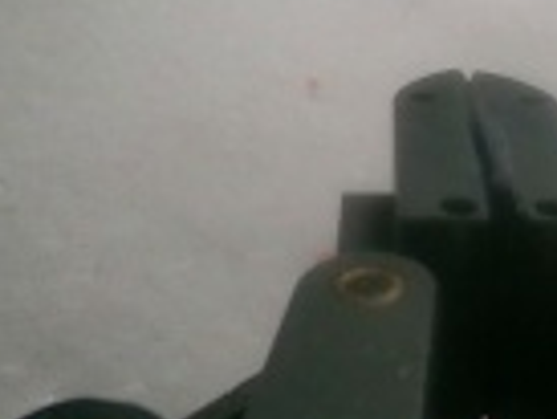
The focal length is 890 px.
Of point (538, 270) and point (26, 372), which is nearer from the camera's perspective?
point (538, 270)

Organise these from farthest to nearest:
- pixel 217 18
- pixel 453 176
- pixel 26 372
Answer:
1. pixel 217 18
2. pixel 26 372
3. pixel 453 176

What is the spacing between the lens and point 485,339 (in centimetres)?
7.9

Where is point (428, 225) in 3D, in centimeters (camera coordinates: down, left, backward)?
(0.1, -1.3, -7.8)

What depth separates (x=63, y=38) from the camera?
0.670ft

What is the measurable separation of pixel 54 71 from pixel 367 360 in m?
0.150

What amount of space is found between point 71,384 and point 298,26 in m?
0.096

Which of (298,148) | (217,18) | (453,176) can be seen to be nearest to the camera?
(453,176)

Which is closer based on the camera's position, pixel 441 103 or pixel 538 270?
pixel 538 270

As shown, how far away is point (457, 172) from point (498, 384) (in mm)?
20

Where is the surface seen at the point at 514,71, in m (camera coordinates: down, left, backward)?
(-0.031, -0.052, -0.189)

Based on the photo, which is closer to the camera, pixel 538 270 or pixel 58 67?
pixel 538 270

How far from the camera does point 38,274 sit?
0.535 feet

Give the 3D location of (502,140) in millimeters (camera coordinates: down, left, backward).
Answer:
(-7, -23, -89)

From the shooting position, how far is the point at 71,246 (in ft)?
0.546

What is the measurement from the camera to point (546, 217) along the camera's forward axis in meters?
0.075

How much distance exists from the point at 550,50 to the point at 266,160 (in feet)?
0.231

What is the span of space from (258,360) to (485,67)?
0.279 ft

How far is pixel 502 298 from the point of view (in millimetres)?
78

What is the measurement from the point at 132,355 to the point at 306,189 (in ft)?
0.147

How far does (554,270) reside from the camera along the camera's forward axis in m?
0.075

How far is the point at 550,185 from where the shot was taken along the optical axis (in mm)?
80

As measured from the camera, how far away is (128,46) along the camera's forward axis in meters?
0.202
